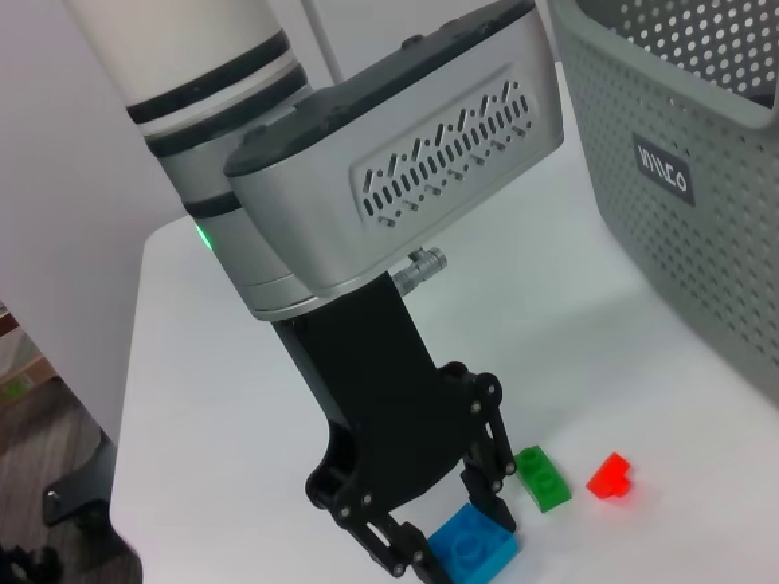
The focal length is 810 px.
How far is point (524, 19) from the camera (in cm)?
26.1
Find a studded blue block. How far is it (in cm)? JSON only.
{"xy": [473, 552], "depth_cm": 35.7}
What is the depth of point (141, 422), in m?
0.54
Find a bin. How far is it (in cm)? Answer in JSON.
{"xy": [739, 232], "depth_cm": 32.8}
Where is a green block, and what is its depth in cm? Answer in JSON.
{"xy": [544, 479], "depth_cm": 37.6}
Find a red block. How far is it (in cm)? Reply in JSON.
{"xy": [611, 477], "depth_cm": 36.2}
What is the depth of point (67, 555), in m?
1.49
